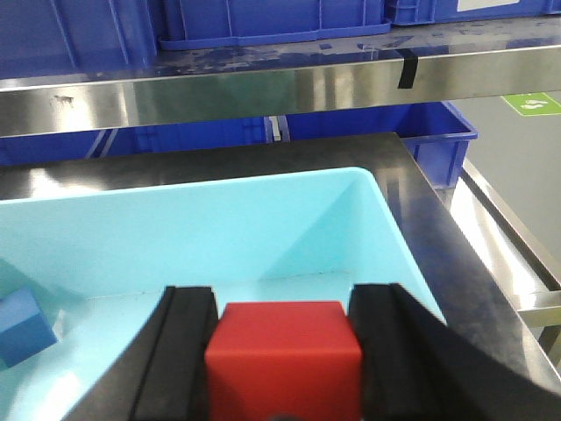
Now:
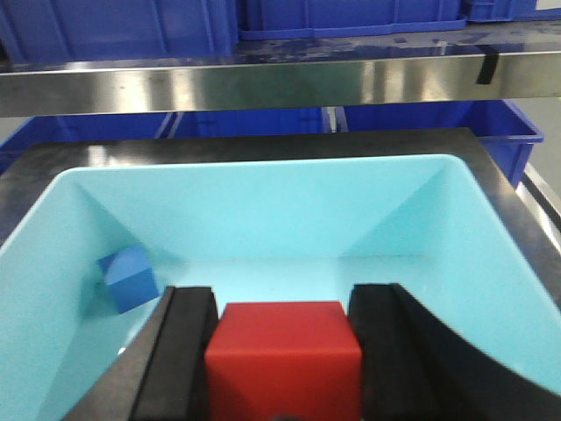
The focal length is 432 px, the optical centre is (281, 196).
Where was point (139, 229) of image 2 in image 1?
[32, 267]
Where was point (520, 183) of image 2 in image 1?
[459, 179]
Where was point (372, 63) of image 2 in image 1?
[292, 72]
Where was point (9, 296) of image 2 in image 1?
out of view
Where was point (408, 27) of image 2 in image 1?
[333, 33]
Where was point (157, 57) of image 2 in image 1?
[65, 73]
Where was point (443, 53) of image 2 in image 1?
[366, 59]
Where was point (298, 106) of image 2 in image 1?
[221, 119]
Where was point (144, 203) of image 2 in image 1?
[33, 239]
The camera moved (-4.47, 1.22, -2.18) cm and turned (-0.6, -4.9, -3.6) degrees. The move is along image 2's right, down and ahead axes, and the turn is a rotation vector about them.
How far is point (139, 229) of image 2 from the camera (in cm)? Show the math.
In image 1: (32, 267)
Lens distortion: small
Corrected for the turn = (32, 267) rotated by (0.6, 4.9, 3.6) degrees = (76, 245)
Disparity in x = 76 - 139 = -63 px
Pixels from centre = 76 - 281 = -205 px
Depth = (focal length * move right - pixels from centre * move ahead) / disparity = (432 * (-4.47) - (-205) * (-2.18)) / (-63) = (-1931.04 - 446.9) / (-63) = -2377.94 / (-63) = 37.7 cm
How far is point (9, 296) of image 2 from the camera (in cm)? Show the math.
In image 1: out of view, so can't triangulate
Depth ≈ 27.5 cm
